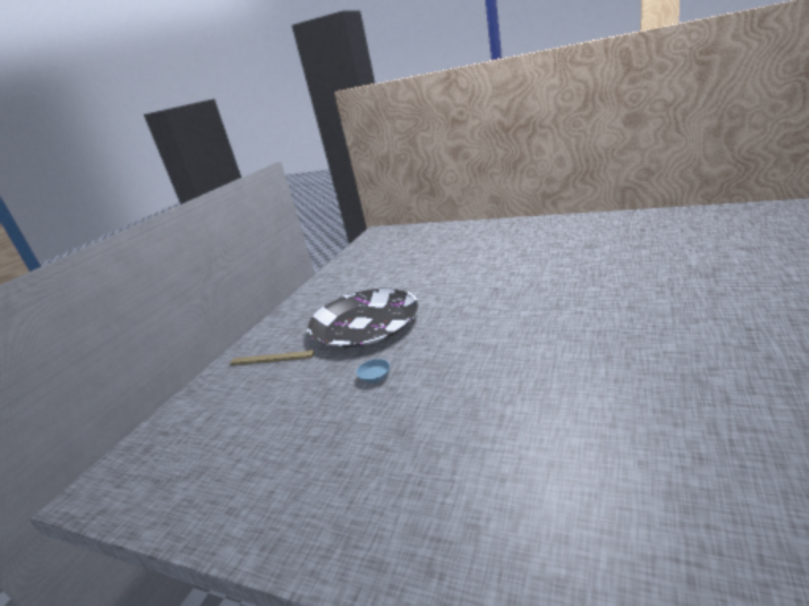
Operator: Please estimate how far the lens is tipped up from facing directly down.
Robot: About 64°.
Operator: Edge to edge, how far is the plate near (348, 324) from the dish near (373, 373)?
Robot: About 4 centimetres.
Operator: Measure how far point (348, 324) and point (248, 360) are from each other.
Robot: About 19 centimetres.
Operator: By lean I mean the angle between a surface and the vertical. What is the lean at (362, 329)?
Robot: About 90°.
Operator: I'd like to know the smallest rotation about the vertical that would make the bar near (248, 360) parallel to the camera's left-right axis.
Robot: About 8°.
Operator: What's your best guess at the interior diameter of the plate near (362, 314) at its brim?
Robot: About 20 centimetres.
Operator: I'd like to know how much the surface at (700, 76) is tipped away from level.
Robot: About 90°.
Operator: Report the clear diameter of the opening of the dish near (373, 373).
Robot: About 5 centimetres.
